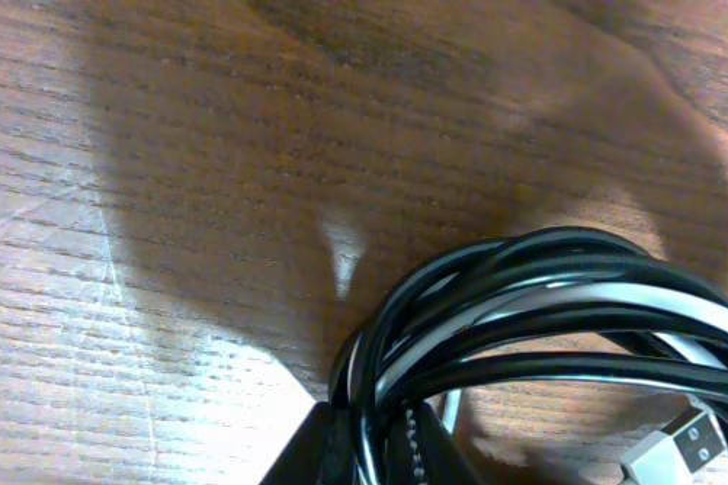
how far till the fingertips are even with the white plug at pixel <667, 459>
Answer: 0.008 metres.
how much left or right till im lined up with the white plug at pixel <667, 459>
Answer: Right 0.071 metres.
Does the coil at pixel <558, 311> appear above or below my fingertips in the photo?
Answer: Above.
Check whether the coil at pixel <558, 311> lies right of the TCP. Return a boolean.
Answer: True
